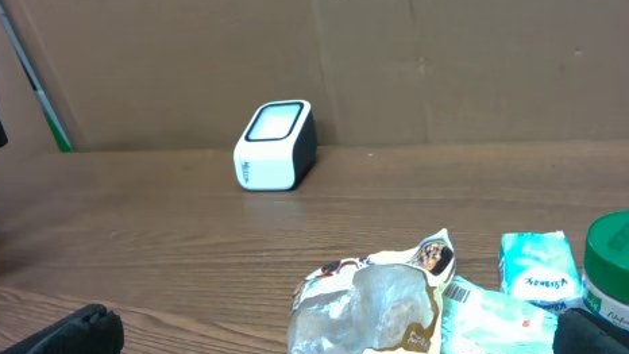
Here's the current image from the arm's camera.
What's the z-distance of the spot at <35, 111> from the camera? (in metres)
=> 1.007 meters.
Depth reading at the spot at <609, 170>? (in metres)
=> 0.465 meters.
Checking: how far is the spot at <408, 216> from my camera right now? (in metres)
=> 0.474 meters.
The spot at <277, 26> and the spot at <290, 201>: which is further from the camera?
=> The spot at <277, 26>.
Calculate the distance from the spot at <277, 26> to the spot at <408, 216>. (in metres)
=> 0.361 meters.
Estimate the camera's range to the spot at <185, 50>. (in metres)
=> 0.753 meters.
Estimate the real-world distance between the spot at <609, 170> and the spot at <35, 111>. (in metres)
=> 1.099 meters.
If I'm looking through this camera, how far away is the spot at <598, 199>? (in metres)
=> 0.424 meters.
